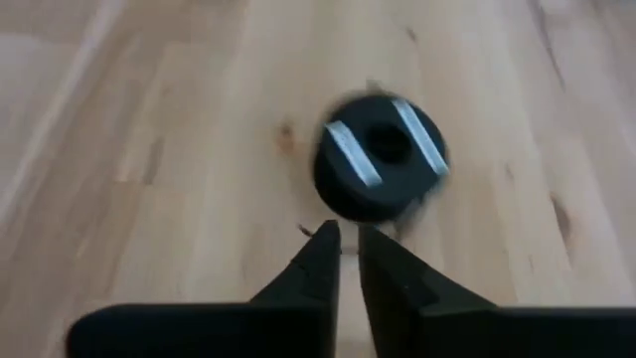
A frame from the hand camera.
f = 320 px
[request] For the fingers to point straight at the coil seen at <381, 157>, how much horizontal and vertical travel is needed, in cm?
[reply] right: 2.0 centimeters / up: 1.0 centimeters
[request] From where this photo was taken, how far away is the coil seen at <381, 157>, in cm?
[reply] 16.2 centimeters
